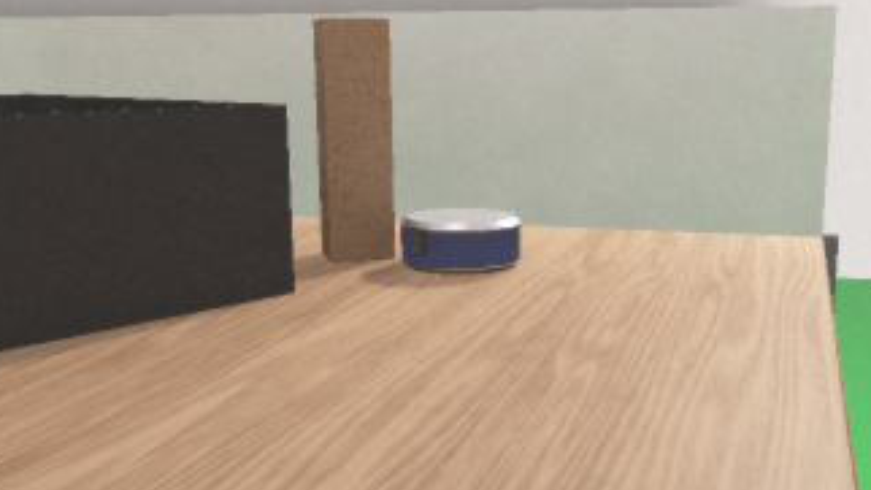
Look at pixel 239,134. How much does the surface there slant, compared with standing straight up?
0°

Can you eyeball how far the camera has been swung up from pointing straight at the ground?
80°

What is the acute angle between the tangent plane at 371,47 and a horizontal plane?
90°

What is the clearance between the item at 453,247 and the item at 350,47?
11 mm

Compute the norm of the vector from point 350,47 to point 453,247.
160 mm

